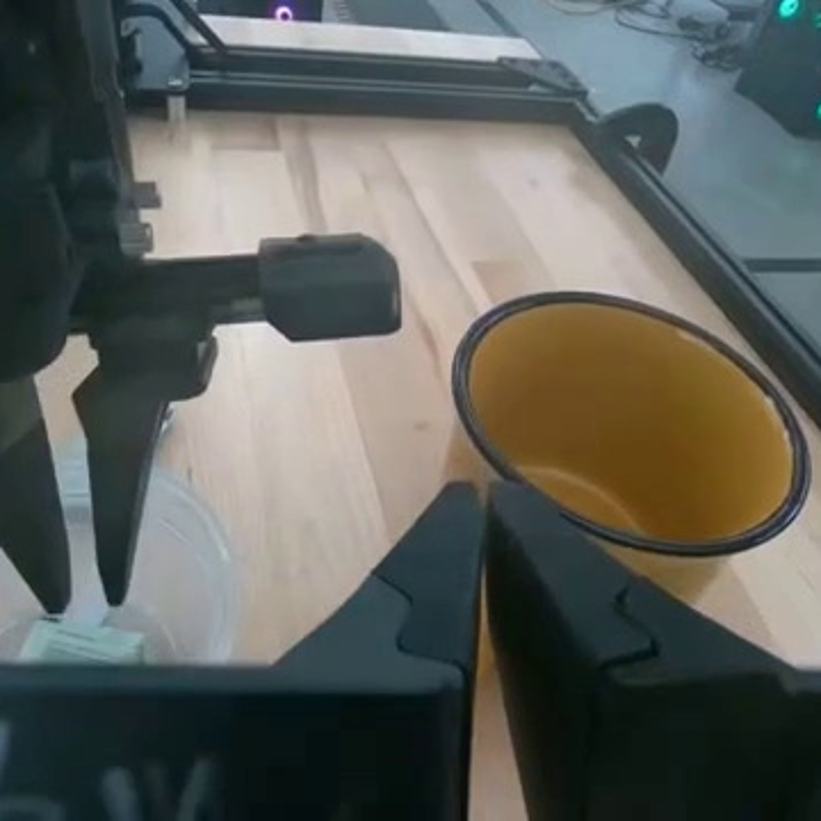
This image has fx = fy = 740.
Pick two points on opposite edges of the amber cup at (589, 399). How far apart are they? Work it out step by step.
True size ≈ 11.1 cm
Edges: (466, 332), (796, 512)
Size in pixels = sqrt((796 - 466)^2 + (512 - 332)^2) = 376 px
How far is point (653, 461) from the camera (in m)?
0.287
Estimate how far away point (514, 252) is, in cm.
46.3
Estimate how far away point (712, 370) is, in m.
0.261
